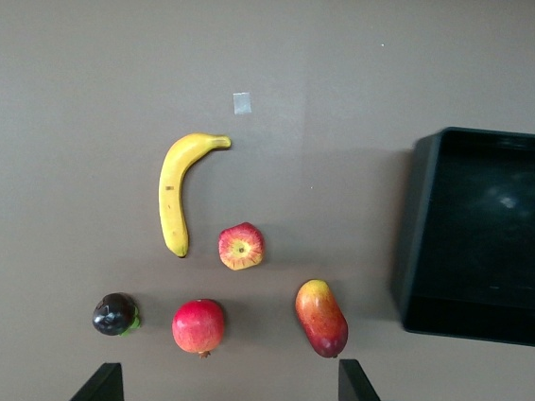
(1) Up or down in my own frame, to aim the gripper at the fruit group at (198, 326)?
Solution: In gripper coordinates, pointing straight at the fruit group at (198, 326) requires the gripper to move down.
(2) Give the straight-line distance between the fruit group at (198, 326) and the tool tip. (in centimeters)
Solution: Approximately 37 centimeters.
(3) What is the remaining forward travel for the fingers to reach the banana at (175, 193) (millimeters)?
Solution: The banana at (175, 193) is 370 millimeters ahead.
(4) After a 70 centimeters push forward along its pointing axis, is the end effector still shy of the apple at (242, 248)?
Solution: Nope.
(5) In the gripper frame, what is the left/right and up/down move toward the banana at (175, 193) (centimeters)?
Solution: The sideways and vertical offset from the gripper's axis to the banana at (175, 193) is 11 centimeters to the left and 8 centimeters up.
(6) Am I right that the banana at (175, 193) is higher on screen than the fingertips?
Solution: Yep.
